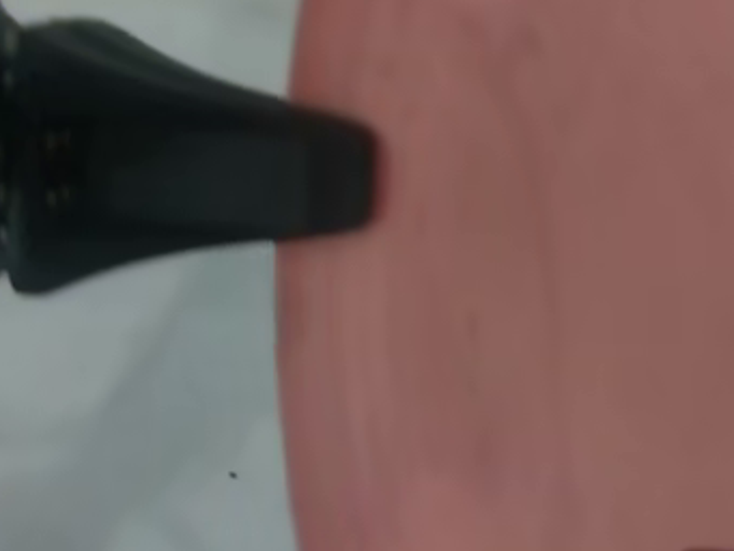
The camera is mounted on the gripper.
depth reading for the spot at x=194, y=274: 54 cm
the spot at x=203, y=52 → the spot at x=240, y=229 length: 32 cm
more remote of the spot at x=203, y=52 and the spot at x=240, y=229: the spot at x=203, y=52
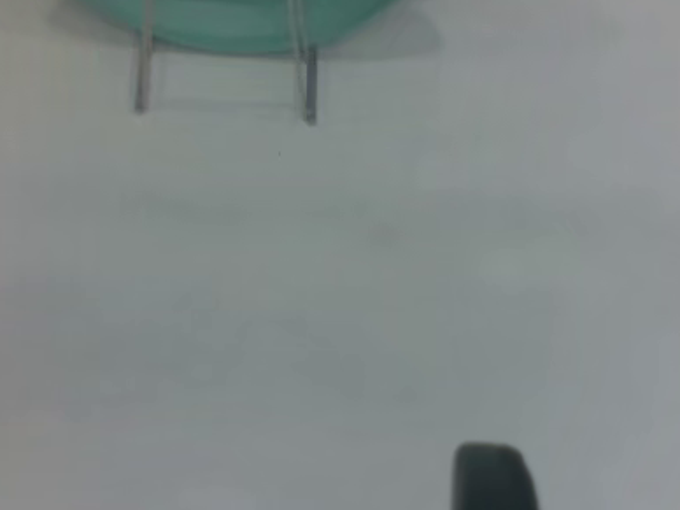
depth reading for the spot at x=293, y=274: 48 cm
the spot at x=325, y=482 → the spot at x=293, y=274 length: 10 cm
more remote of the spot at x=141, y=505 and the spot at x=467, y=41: the spot at x=467, y=41
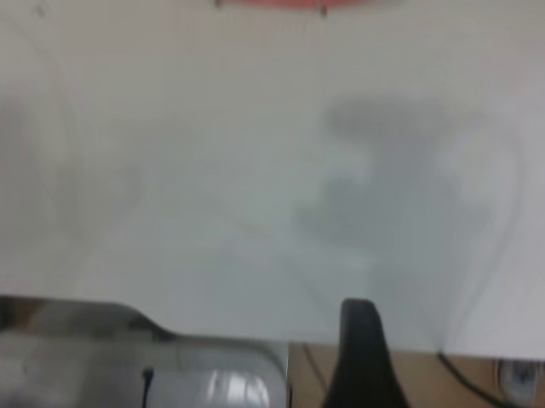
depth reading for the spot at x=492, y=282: 45 cm
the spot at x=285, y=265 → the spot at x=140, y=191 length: 14 cm
